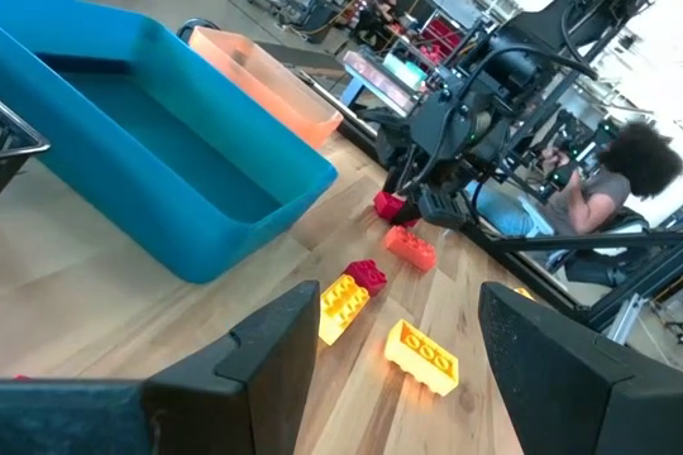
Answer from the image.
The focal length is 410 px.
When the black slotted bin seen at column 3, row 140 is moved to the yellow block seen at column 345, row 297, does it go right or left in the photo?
right
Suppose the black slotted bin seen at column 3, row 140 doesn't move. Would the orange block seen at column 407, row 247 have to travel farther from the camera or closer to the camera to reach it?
closer
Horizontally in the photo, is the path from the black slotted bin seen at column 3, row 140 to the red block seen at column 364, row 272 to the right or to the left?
right
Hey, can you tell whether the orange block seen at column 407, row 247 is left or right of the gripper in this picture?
right
